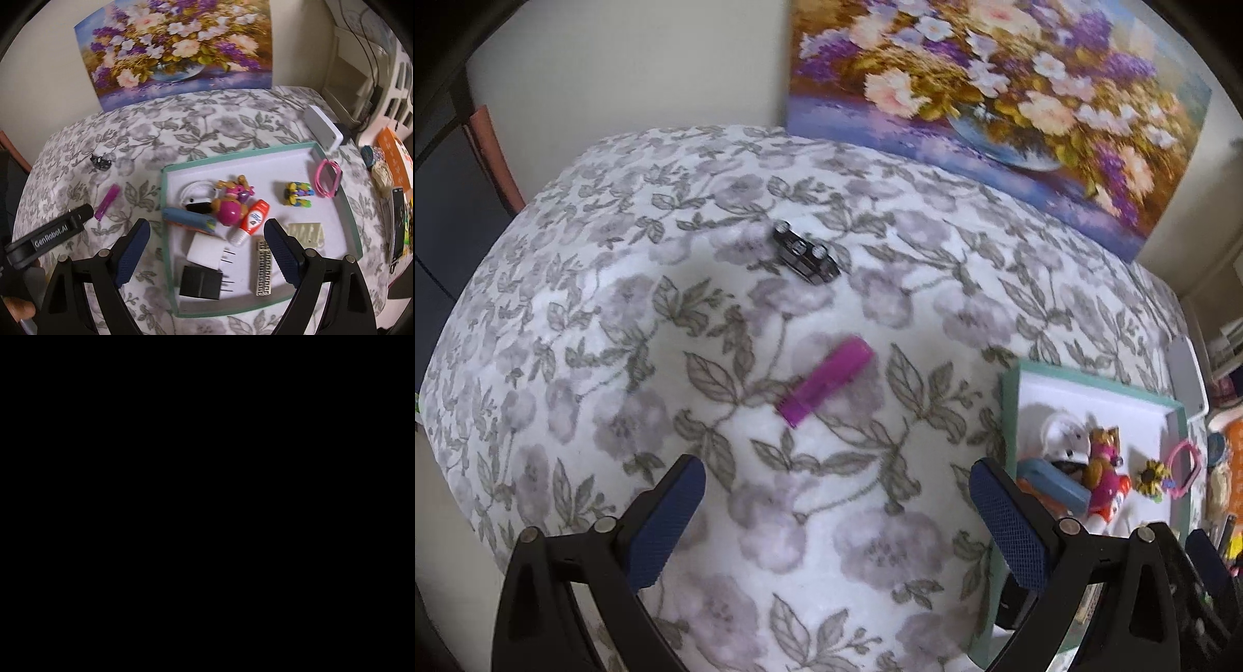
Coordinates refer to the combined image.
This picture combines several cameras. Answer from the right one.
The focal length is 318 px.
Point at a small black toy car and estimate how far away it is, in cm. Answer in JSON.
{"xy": [806, 252], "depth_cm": 24.0}
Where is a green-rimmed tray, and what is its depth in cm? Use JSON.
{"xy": [1007, 409], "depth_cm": 20.7}
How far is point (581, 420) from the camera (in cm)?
19.7
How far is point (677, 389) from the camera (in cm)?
21.7
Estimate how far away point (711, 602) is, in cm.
15.4
